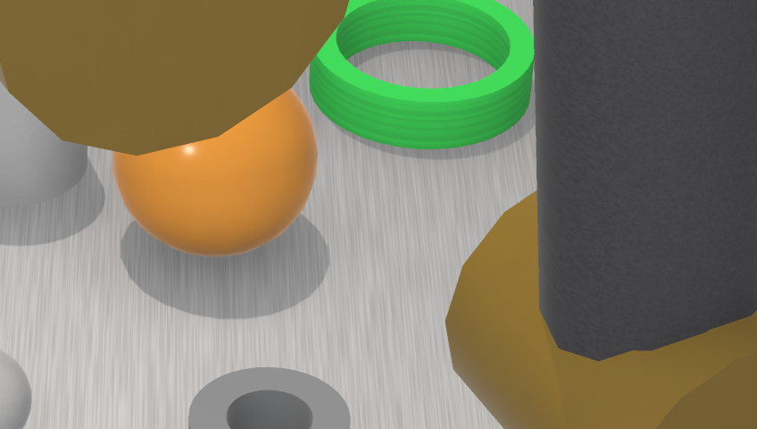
The estimated depth of point (x=146, y=226) from the camera is 1.24 m.
The Euclidean distance from point (x=440, y=358) to point (x=523, y=189) measures 0.12 m.
In this image, the depth of point (x=339, y=70) is roughly 1.34 m.
The picture puts point (x=440, y=358) at a depth of 1.21 m.
From the viewpoint of this photo, point (x=523, y=189) is 1.31 m away.
Seen from the camera, point (x=163, y=334) lies at a depth of 1.22 m.
The distance between the lens and point (x=255, y=363) is 1.21 m.
